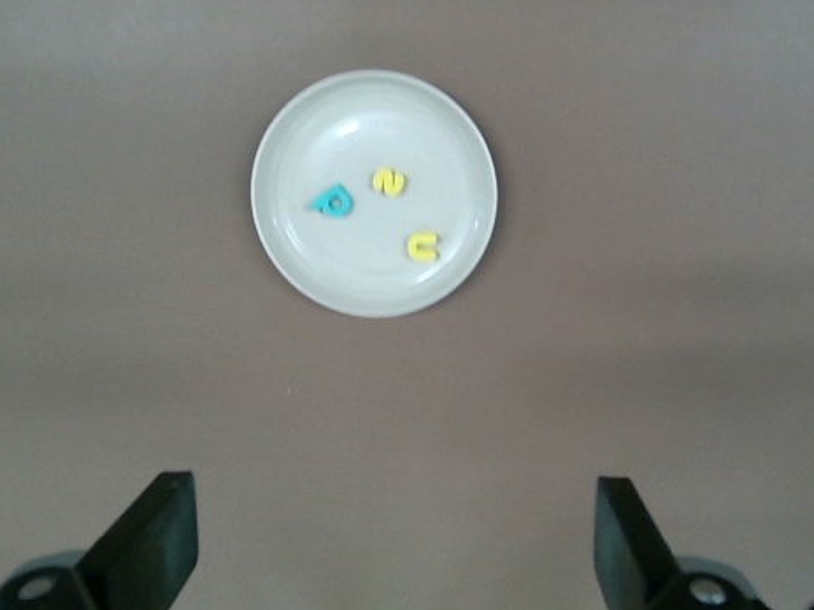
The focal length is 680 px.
What planar nudge makes the fingers point straight at the beige plate located at <374, 193>?
a) right 4.5 cm, then up 5.5 cm b) left 4.5 cm, then up 5.5 cm c) right 4.5 cm, then down 5.5 cm d) left 4.5 cm, then down 5.5 cm
-> b) left 4.5 cm, then up 5.5 cm
Where along the depth axis is the beige plate located at <374, 193>, counting from the camera?
a) 27.8 cm b) 116.5 cm c) 238.4 cm d) 56.9 cm
-> d) 56.9 cm
